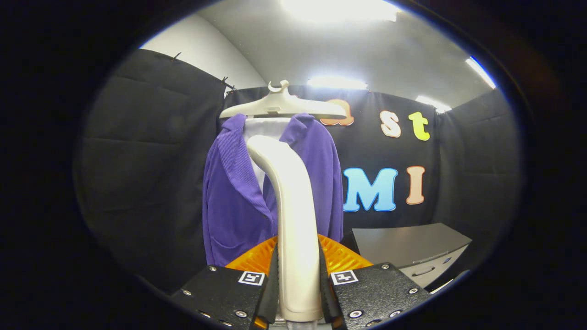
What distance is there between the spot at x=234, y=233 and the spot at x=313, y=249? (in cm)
31.8
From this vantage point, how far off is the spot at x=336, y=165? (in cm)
34.4
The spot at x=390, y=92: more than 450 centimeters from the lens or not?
No.
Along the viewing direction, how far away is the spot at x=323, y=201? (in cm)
32.2
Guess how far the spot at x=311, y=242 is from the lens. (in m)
0.102
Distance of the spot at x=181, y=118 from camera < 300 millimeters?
No.
